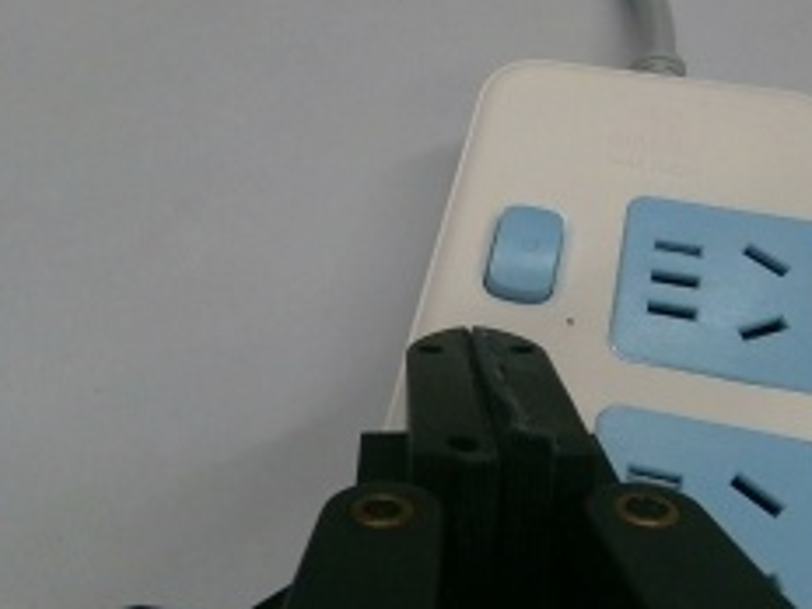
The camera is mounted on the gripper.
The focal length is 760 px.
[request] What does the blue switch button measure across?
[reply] 11 mm
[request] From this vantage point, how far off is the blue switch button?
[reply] Close to 127 mm.
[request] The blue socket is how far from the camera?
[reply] Roughly 123 mm from the viewpoint.
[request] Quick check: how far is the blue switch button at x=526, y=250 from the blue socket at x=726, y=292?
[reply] Somewhere around 33 mm.
